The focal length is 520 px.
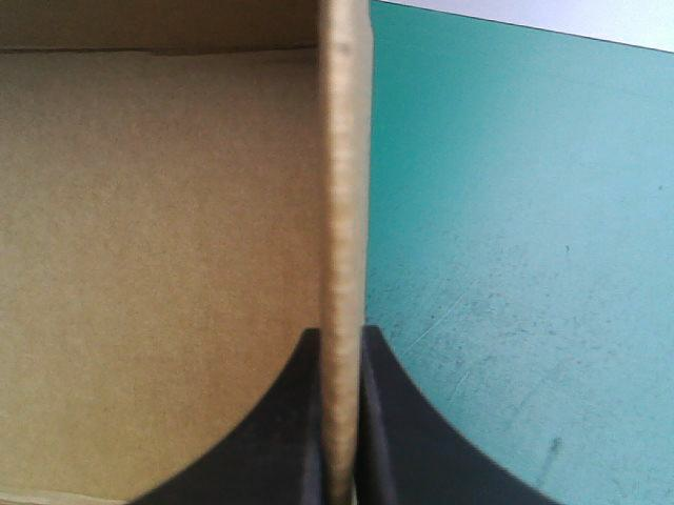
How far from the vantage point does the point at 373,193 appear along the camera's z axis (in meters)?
0.48

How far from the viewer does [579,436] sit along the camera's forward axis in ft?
1.15

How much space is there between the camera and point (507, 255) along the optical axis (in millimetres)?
419

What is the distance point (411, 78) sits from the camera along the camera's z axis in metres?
0.53

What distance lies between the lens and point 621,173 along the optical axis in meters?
0.43

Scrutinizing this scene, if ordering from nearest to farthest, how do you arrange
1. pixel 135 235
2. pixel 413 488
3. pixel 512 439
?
pixel 413 488
pixel 135 235
pixel 512 439

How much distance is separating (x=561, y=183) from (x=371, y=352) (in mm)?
384

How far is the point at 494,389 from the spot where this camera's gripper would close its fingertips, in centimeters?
29.0

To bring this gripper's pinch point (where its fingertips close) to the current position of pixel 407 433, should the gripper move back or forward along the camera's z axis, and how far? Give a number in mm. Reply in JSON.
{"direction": "back", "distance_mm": 46}

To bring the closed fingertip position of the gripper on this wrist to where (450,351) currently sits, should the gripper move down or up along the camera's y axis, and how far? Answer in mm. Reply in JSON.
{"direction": "down", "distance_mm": 62}

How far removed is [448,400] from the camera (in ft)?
1.25

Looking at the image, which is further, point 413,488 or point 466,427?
point 466,427

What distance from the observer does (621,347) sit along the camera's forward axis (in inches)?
14.50

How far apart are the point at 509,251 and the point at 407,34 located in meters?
0.27

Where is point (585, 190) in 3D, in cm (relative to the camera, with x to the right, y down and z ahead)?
(20.3, -3.0, 42.8)

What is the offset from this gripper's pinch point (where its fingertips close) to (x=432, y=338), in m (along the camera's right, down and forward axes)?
(0.073, 0.053, 0.281)

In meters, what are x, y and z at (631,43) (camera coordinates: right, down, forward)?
(0.272, -0.170, 0.484)

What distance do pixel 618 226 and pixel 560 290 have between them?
0.07 metres

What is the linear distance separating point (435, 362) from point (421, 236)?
108 millimetres

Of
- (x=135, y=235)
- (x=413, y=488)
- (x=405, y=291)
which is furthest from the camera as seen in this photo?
(x=405, y=291)

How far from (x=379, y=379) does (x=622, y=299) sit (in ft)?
1.16

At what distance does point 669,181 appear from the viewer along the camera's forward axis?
415 millimetres

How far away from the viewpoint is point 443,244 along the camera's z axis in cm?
43.7

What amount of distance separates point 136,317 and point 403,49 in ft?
1.47

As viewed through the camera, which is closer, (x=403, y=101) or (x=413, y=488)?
(x=413, y=488)

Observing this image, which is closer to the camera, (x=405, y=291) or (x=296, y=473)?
(x=296, y=473)

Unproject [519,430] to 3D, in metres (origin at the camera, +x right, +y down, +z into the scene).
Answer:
(0.126, 0.139, 0.360)
